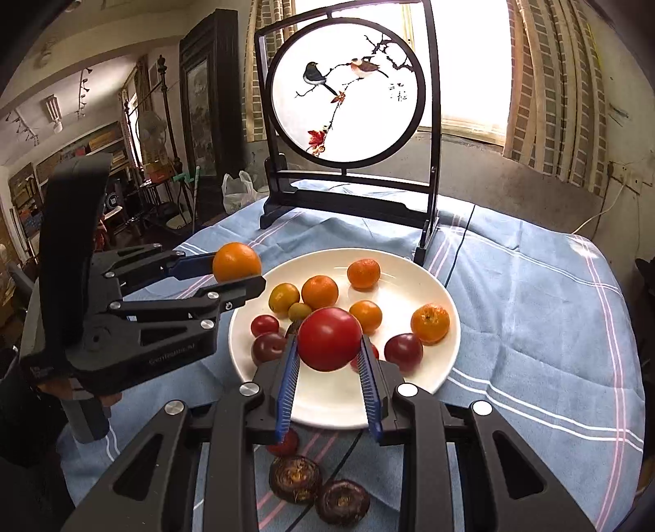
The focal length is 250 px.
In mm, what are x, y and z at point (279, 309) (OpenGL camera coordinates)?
(-59, -37, -295)

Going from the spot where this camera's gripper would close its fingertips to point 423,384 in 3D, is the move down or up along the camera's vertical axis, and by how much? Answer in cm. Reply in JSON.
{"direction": "down", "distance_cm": 6.0}

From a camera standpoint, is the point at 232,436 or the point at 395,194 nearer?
the point at 232,436

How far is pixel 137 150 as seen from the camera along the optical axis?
2.36m

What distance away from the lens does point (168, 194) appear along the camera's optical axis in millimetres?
2582

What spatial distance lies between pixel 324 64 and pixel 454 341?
1.525 ft

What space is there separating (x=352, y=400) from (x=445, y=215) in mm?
439

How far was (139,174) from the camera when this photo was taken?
2.61m

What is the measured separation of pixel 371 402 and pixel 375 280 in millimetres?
253

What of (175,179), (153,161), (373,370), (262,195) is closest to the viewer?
(373,370)

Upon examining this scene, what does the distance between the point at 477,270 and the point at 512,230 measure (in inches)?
8.24

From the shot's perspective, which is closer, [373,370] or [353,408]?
[373,370]

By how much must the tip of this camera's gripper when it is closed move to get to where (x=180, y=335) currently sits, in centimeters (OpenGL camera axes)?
(-7.1, 1.0, 2.8)

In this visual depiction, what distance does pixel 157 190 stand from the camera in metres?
2.67

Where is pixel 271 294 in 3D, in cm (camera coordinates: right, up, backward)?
(-7.0, -1.9, -30.1)

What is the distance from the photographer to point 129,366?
0.08 meters

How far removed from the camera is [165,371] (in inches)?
3.80

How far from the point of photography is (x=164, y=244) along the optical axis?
2.11 metres

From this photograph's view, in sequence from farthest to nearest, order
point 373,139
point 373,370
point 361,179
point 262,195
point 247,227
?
point 262,195 > point 247,227 > point 361,179 > point 373,139 > point 373,370

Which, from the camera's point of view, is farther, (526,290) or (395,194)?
(395,194)

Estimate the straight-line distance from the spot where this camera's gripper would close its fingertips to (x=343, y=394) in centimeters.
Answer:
11.9

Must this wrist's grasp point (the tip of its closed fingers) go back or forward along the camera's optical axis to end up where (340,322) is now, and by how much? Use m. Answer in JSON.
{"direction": "back", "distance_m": 0.020}

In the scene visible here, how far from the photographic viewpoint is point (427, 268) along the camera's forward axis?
37.4cm

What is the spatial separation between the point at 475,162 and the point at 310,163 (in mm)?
833

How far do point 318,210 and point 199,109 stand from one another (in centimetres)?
149.5

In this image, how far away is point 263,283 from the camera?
179mm

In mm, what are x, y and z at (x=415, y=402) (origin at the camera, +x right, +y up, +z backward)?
(26, -38, -68)
